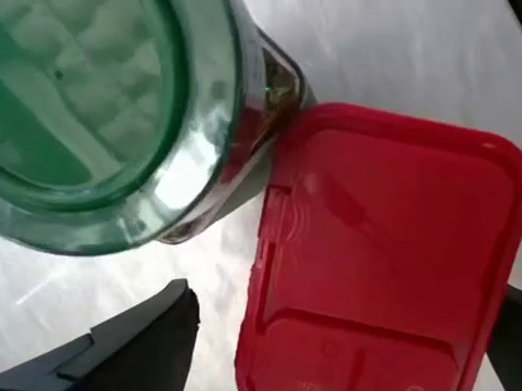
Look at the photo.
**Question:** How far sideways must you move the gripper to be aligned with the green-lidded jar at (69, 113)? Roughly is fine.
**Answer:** Left by 0.04m

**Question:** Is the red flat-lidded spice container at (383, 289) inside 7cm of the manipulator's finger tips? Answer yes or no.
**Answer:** Yes

